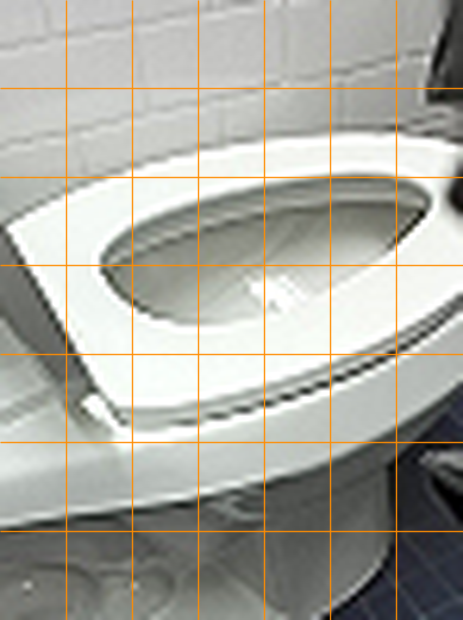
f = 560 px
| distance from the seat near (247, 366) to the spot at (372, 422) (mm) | 85 |
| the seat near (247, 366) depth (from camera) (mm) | 332 |
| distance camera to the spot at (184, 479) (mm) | 315 |
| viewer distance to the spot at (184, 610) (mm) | 596 |
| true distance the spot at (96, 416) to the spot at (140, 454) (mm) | 40 |
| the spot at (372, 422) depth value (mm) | 339 |
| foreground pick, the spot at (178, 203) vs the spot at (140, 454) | spot at (140, 454) |
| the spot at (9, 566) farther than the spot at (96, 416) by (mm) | 154 |
